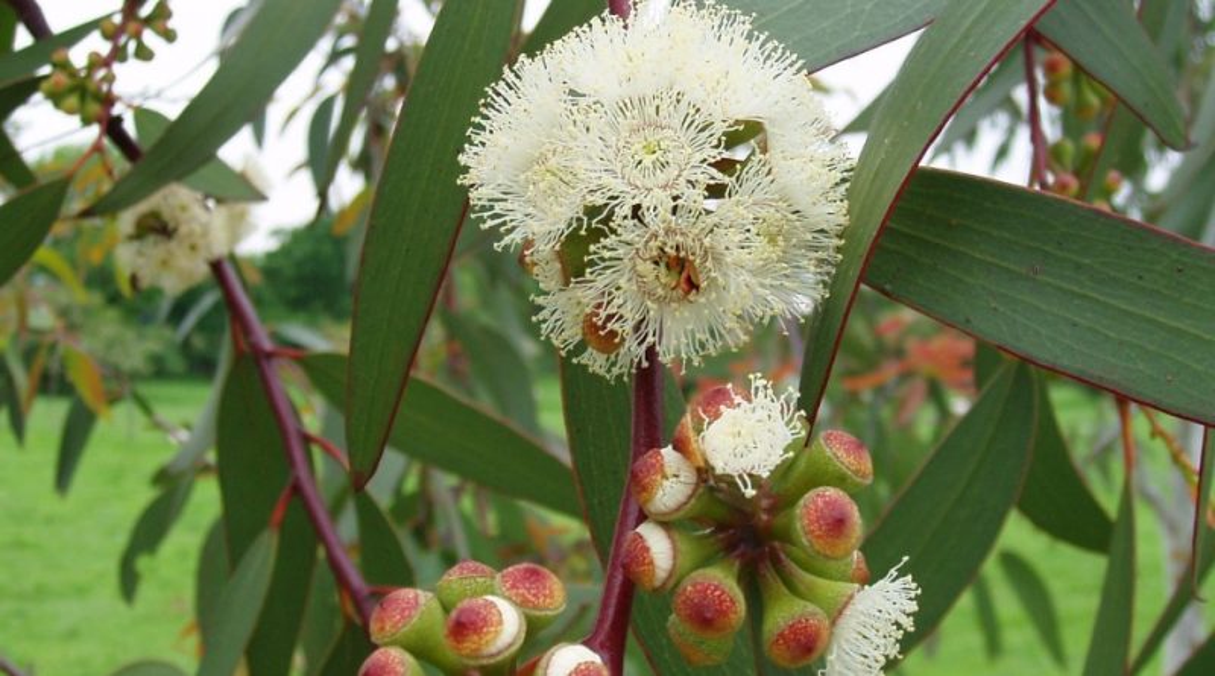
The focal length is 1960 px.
Q: Answer this for the image: the bud cluster near (1085, 111) closer to the camera than the green flower bud near (664, 555)? Answer yes or no.
A: no
Q: What distance is there between the green flower bud near (664, 555) and the bud cluster near (1085, 111)? No need to be exact.
A: ~218 millimeters
Q: Give the depth of point (599, 114) relative to the camera. No need to be exact.
A: Point (599, 114) sits about 226 millimeters away.
Q: What's the depth of point (937, 251) in this frame? No need to be exact.
A: I'd say 232 millimeters.
Q: Give me the depth of point (931, 260). No need to be exact.
A: 232 millimeters from the camera.
Q: Estimate the distance that separates point (931, 260) and point (599, 114). No need to be exact.
A: My estimate is 43 millimeters.
